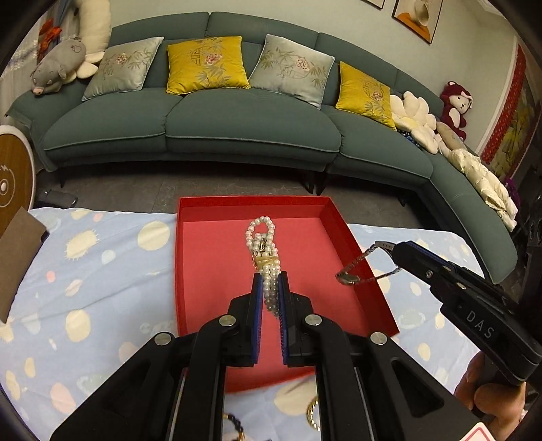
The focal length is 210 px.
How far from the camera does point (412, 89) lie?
1.163m

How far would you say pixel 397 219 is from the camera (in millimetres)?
1126

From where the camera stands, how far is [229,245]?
29.5 centimetres

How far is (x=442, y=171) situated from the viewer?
3.077 feet

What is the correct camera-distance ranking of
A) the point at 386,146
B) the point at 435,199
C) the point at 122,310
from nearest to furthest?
the point at 122,310 < the point at 386,146 < the point at 435,199

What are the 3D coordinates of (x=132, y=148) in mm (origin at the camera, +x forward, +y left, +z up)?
(640, 542, 310)

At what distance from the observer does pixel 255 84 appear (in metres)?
0.927

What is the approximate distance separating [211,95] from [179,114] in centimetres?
20.6

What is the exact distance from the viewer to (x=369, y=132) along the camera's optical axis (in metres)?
0.876

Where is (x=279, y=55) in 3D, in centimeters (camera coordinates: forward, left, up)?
(84.9, -4.1, 92.4)

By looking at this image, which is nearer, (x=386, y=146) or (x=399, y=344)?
(x=399, y=344)

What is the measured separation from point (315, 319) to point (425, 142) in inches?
58.85

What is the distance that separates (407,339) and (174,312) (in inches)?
13.14

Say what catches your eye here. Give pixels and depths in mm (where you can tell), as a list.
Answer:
- multi-strand pearl necklace [260,231]
- silver metal-link watch [348,276]: 213 mm
- open red box [210,257]: 274 mm
- brown card [21,257]
- green sofa [237,118]: 691 mm

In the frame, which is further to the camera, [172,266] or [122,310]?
[172,266]

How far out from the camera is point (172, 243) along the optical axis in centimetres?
27.3

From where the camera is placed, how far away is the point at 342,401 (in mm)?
38

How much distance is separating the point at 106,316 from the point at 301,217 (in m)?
0.337
